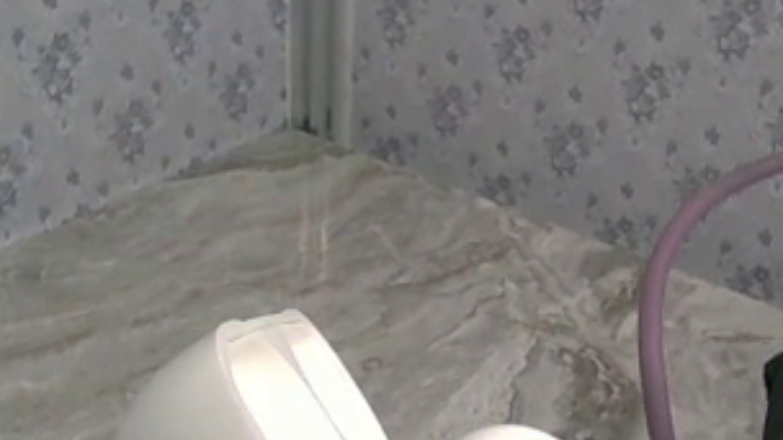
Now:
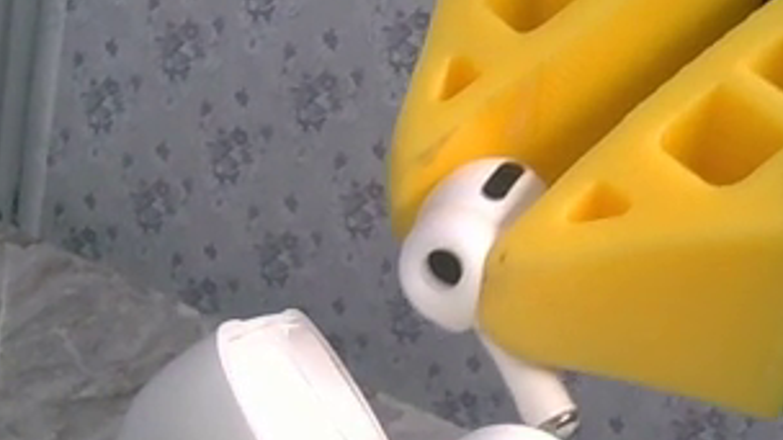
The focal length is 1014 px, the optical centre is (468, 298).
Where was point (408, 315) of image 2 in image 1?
[695, 194]
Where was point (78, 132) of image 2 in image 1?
[377, 48]
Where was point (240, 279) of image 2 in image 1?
[532, 172]
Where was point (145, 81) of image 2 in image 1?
out of view
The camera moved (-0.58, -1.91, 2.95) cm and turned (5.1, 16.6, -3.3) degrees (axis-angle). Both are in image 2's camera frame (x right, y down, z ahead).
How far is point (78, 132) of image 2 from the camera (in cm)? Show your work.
Same point in image 1: (377, 48)
Lens distortion: small
With the camera's turn undone = (377, 48) rotated by (-5.1, -16.6, 3.3) degrees = (82, 115)
Parallax in y = 115 - 132 = -17 px
Pixels from centre = 115 - 298 = -183 px
Depth = (focal length * move down - pixels from centre * move ahead) / parallax = (1014 * (-1.91) - (-183) * 2.95) / (-17) = (-1936.74 - (-539.85)) / (-17) = -1396.89 / (-17) = 82.2 cm
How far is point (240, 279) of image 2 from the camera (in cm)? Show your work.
Same point in image 1: (532, 172)
Lens distortion: small
With the camera's turn undone = (532, 172) rotated by (-5.1, -16.6, 3.3) degrees = (239, 257)
Parallax in y = 257 - 279 = -22 px
Pixels from centre = 257 - 298 = -41 px
Depth = (focal length * move down - pixels from centre * move ahead) / parallax = (1014 * (-1.91) - (-41) * 2.95) / (-22) = (-1936.74 - (-120.95)) / (-22) = -1815.79 / (-22) = 82.5 cm
